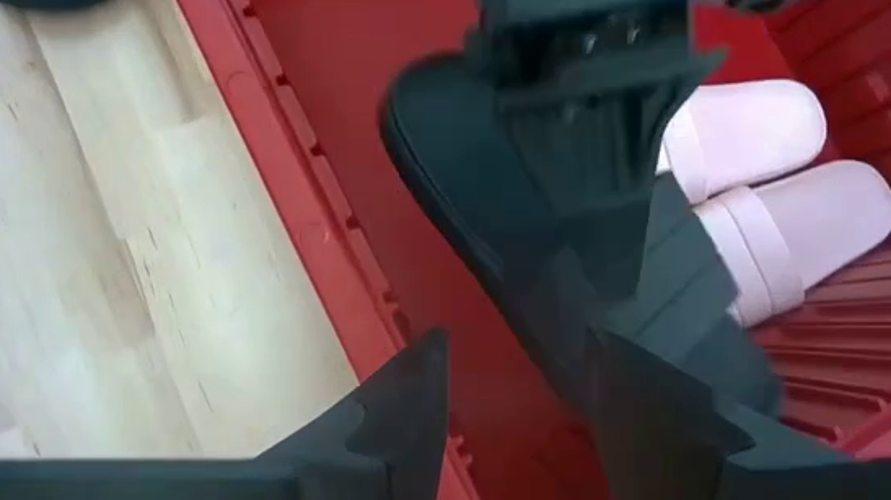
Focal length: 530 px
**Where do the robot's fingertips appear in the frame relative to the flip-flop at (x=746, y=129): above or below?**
Below

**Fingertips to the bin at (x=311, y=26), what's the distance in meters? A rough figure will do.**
0.37 meters

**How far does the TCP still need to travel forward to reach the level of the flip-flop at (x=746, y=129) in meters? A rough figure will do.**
0.32 meters

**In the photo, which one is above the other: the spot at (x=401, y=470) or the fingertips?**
The fingertips

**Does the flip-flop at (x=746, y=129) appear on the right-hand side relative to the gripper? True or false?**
True

